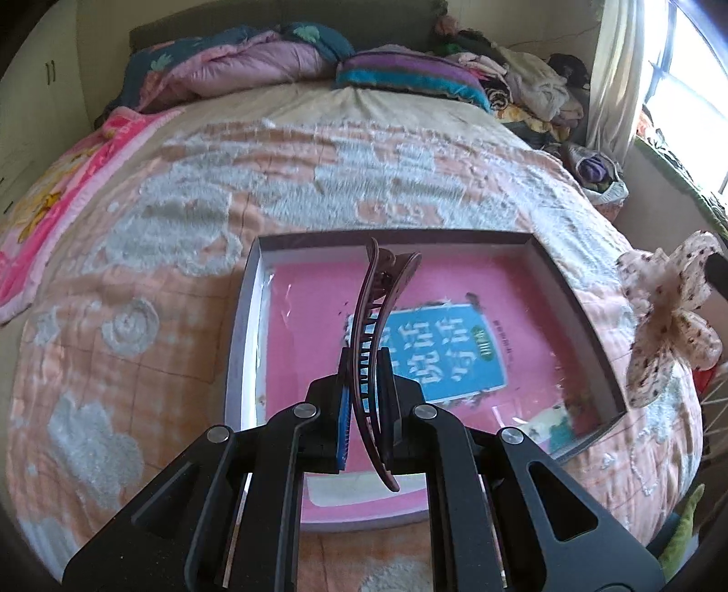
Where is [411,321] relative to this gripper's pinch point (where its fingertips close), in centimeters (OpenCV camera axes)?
(4.0, -0.9, 10.2)

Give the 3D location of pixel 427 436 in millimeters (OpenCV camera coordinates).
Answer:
(18, 41, 70)

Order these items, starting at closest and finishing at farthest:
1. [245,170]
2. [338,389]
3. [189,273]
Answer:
[338,389]
[189,273]
[245,170]

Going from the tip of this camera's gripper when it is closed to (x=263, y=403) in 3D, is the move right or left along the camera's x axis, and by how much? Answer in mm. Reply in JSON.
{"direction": "left", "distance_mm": 71}

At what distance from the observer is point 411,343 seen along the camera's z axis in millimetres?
218

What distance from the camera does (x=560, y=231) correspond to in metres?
0.36

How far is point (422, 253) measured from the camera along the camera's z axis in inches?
10.85

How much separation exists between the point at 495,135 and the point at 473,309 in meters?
0.66

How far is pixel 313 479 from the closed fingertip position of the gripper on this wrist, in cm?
9.6

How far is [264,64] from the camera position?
2.517ft

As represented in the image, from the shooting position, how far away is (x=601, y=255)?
13.26 inches

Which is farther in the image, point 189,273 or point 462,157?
point 462,157

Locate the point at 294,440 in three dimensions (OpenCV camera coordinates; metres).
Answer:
(-0.018, 0.040, 0.066)

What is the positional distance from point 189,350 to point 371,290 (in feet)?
0.57

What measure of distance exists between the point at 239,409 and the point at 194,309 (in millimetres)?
114

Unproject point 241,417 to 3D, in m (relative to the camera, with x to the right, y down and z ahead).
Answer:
(-0.078, 0.081, 0.154)

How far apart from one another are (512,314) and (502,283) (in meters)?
0.04

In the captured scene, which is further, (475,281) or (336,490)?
(475,281)

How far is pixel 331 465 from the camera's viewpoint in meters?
0.07

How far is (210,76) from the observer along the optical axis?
2.319ft

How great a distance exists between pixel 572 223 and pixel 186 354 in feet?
1.89

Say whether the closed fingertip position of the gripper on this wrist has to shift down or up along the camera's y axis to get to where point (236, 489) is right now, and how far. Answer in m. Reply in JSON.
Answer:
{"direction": "down", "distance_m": 0.017}

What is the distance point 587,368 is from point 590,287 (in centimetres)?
14.8

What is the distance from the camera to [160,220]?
0.969 ft

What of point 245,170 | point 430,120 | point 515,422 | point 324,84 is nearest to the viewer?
point 515,422

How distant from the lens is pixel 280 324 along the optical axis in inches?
8.82
